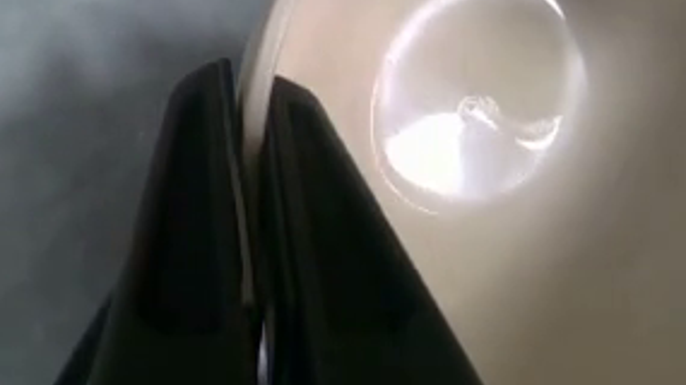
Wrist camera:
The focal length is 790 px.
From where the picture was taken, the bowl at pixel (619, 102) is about 16.9 cm away.
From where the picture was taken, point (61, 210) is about 63.6 cm away.
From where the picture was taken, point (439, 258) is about 16.6 cm away.
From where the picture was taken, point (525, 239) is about 17.0 cm away.
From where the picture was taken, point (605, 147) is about 17.1 cm away.
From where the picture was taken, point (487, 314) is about 16.6 cm away.
